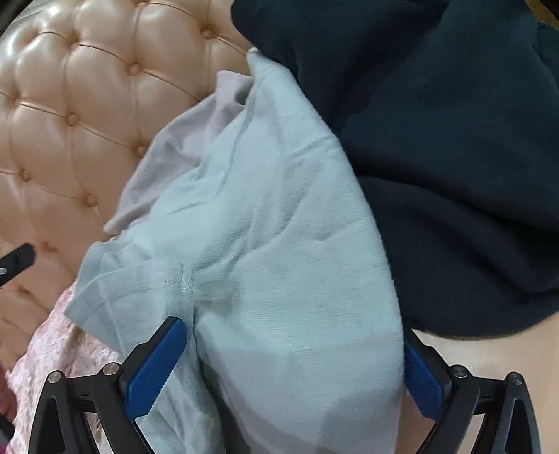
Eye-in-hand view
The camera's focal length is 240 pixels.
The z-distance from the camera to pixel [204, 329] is twelve centimetres.
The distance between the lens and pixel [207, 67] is thirty-two centimetres.
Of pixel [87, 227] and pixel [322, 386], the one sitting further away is pixel [87, 227].
